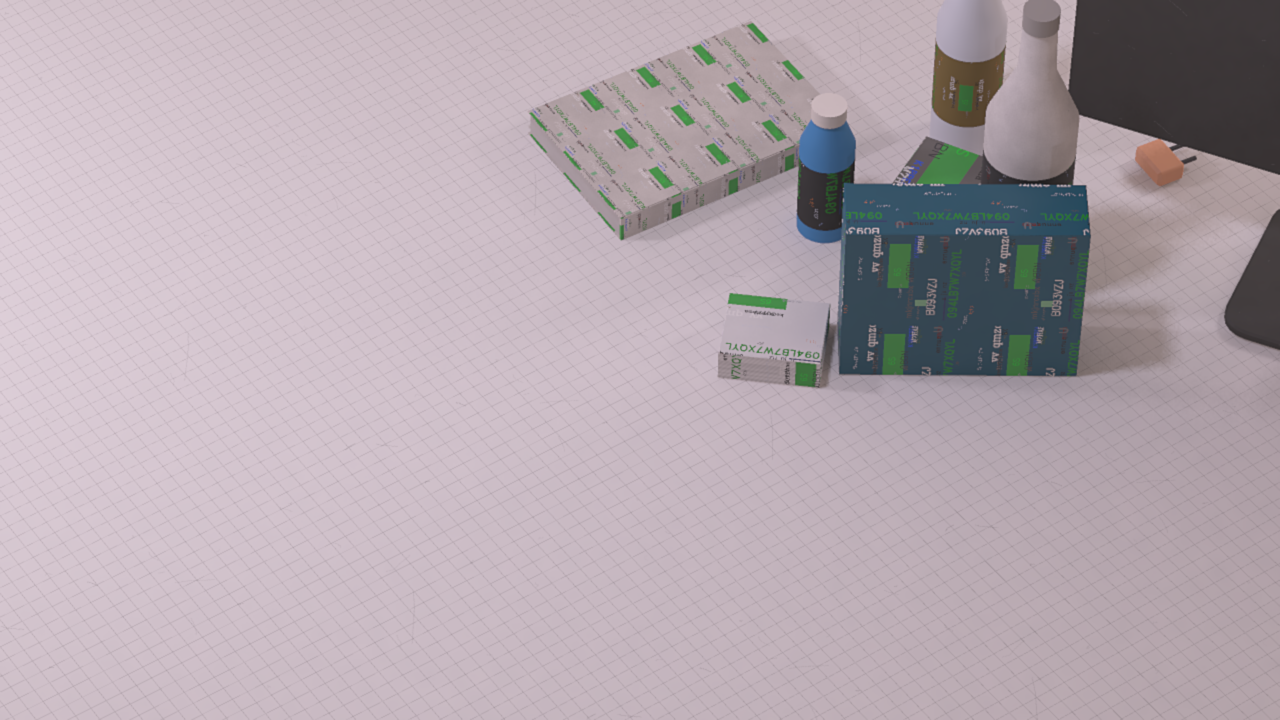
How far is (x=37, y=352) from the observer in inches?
147.86

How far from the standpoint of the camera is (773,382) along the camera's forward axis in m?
3.732

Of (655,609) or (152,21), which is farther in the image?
(152,21)

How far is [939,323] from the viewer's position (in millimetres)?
3696

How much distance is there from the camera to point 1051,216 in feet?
11.940

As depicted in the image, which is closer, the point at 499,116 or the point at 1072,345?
the point at 1072,345

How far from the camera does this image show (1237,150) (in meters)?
3.742

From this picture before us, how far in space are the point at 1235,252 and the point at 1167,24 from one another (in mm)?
254

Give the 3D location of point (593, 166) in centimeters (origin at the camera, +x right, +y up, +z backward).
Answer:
(-4.0, 16.6, -387.7)

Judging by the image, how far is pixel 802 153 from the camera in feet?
12.445

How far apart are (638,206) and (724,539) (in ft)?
1.194

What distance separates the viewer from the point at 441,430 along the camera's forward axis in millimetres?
3695

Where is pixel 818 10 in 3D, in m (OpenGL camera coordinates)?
(0.160, 0.313, -4.059)

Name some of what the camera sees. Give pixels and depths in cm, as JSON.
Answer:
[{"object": "book", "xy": [679, 129], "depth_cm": 391.0}]

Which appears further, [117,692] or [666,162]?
[666,162]

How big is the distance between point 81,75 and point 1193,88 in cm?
98.7

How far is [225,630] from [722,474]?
42.5 centimetres

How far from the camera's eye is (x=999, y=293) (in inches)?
144.52
